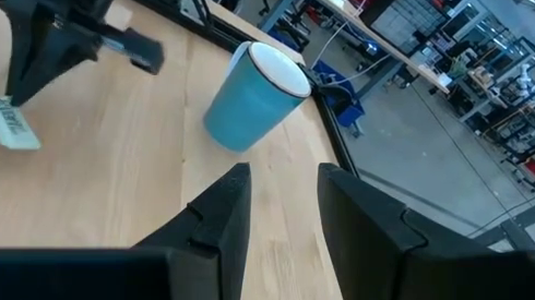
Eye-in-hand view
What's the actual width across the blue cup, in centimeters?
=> It's about 8.7 centimeters across.
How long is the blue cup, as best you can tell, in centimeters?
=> I'd guess 13.8 centimeters.
